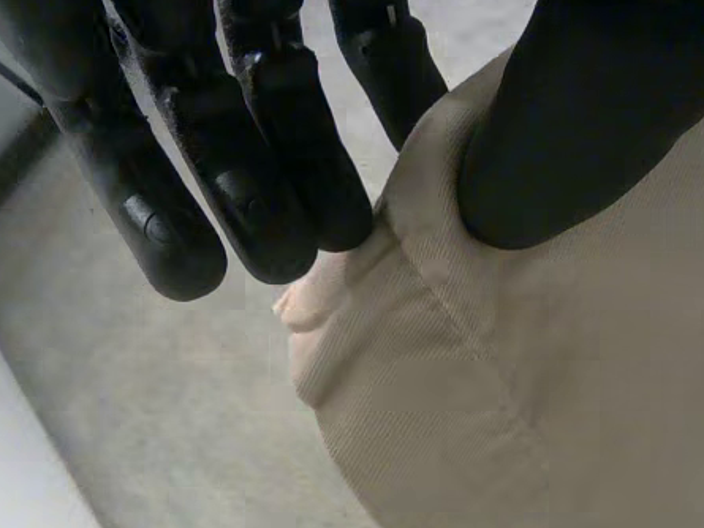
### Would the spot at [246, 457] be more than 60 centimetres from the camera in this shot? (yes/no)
Yes

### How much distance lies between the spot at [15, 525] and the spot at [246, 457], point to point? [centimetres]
27.1 centimetres

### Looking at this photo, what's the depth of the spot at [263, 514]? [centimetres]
70.1 centimetres

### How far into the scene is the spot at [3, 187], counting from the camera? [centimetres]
124.4 centimetres

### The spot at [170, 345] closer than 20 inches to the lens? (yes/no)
No

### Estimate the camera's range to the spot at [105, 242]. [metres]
1.024 metres

